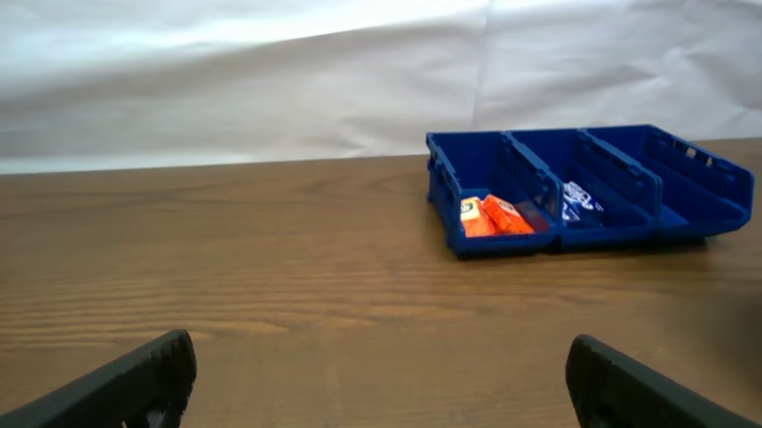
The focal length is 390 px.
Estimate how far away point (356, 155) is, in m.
0.605
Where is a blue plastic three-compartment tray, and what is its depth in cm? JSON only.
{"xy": [673, 192], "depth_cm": 44.0}
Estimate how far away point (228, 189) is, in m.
0.535
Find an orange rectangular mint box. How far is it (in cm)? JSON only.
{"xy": [504, 214], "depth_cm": 39.0}
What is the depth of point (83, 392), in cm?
6.8
